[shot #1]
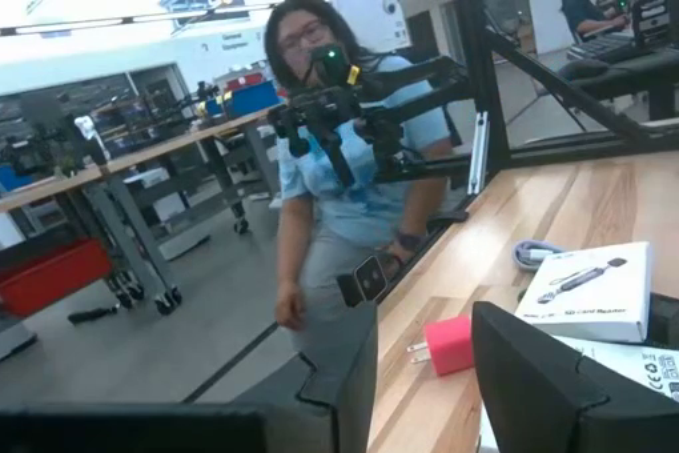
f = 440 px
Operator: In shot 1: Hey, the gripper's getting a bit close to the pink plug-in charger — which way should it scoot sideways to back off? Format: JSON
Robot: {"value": "left"}
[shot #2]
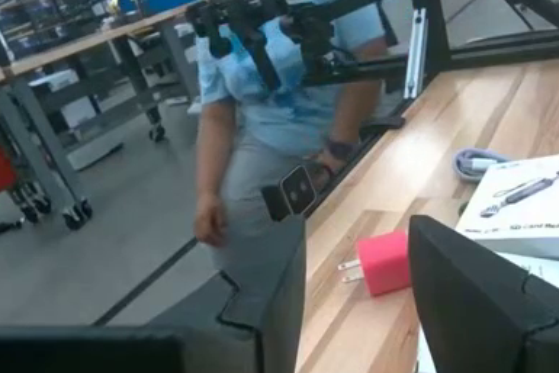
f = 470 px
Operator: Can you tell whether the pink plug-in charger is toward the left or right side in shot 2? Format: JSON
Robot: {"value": "right"}
